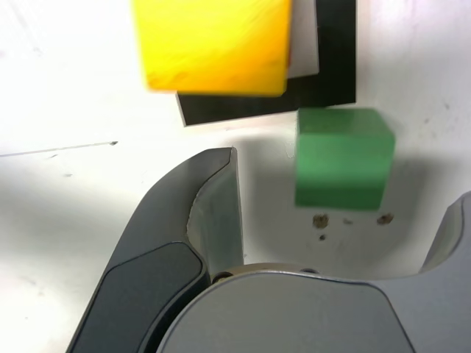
Determine whether the green cube at pixel (346, 145) is wider than 9cm. (Y/N)
=> N.
At what distance from the camera does the yellow cube at pixel (211, 47) appear?
=> 7.4cm.
